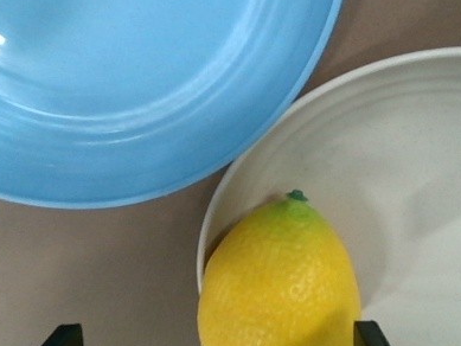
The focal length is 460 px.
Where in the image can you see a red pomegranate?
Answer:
Not visible
Compute the lateral displacement of the blue plate seen at (104, 31) from the center of the fingertips. I need it in cm. A rough figure will do.
Answer:
4 centimeters left
